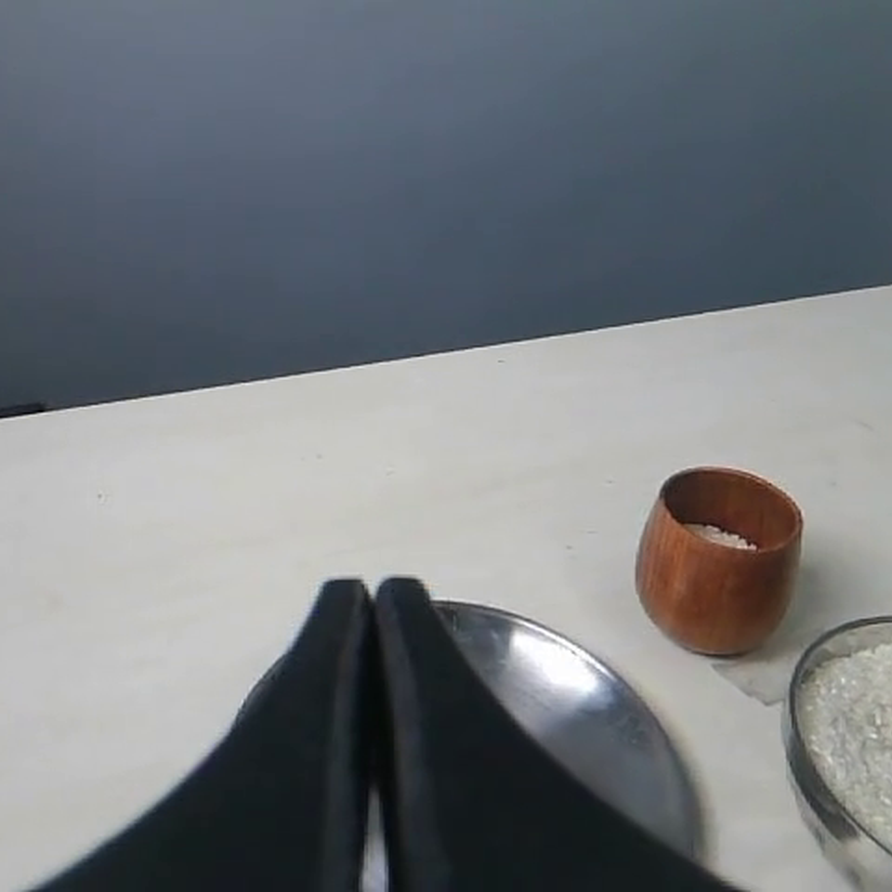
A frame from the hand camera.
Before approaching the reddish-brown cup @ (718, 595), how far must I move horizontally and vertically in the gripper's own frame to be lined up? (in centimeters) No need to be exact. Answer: right 17 cm, down 17 cm
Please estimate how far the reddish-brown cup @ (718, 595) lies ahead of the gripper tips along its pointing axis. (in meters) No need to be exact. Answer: about 0.28 m
